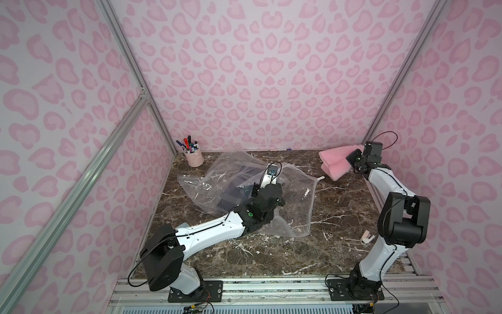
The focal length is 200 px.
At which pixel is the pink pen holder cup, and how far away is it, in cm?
(196, 158), 110.4 cm
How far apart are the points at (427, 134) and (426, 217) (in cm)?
48.7
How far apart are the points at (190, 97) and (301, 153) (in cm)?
70.6
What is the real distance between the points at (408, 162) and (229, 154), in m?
0.92
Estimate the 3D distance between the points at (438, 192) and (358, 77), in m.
0.59
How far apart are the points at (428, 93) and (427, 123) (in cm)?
11.8
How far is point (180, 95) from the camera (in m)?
0.99
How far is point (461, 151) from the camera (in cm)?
67.5
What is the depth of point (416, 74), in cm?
84.5
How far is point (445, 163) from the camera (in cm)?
73.2
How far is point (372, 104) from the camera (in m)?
1.03
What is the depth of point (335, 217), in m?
0.95
